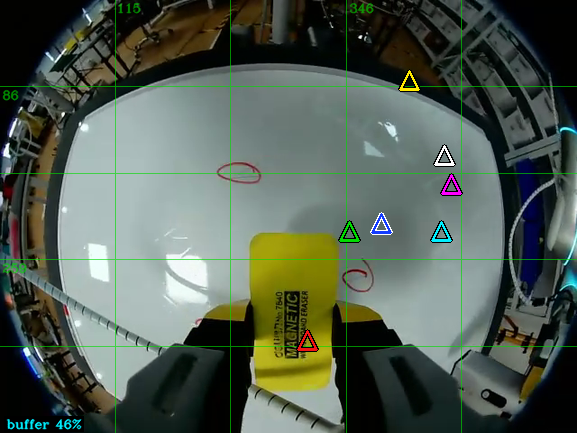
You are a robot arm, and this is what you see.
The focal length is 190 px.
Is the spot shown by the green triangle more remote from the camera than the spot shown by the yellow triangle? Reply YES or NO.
NO.
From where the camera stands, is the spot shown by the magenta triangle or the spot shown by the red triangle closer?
The spot shown by the red triangle, I think.
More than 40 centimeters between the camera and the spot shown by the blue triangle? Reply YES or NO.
NO.
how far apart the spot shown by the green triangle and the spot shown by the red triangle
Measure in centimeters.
That's roughly 11.4 centimeters.
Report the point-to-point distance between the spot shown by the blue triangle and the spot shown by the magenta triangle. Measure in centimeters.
Looks like 14.4 centimeters.
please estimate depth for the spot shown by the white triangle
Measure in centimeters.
19.8 centimeters, roughly.
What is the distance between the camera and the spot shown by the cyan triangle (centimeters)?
That's 18.8 centimeters.
